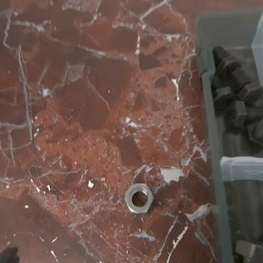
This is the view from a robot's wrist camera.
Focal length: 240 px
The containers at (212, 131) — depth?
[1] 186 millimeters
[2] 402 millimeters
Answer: [1]
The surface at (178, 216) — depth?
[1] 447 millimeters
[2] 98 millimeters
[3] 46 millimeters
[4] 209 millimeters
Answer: [4]
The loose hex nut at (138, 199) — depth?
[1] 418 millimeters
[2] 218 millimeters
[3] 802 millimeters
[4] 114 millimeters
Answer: [2]
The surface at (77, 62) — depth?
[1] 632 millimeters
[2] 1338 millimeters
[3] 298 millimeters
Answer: [3]
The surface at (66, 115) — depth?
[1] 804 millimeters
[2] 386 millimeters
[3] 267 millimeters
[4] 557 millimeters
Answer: [3]
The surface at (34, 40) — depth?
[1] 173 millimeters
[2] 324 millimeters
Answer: [2]
